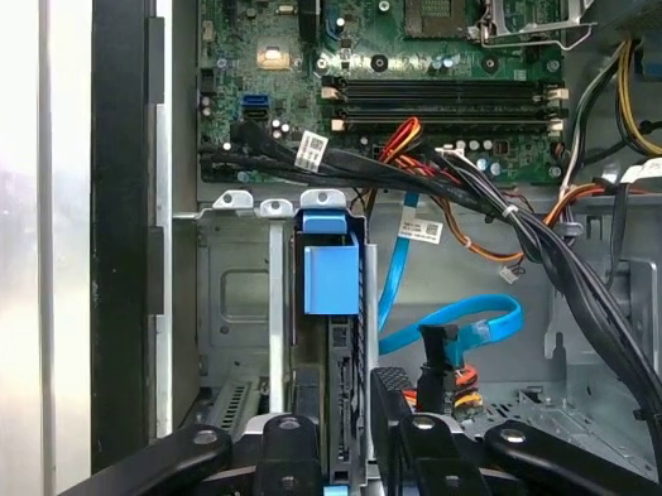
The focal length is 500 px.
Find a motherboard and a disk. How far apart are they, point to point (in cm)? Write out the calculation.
Motherboard: at (420, 30), depth: about 33.7 cm
Disk: at (331, 270), depth: about 19.3 cm
Gap across the image: about 15.5 cm
Depth gap = 33.7 - 19.3 = 14.4 cm
Distance = sqrt(gap across the image^2 + depth gap^2) = sqrt(15.5^2 + 14.4^2) = 21.2 cm
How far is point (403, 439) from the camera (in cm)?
10.6
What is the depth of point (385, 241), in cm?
34.8
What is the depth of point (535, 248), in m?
0.269
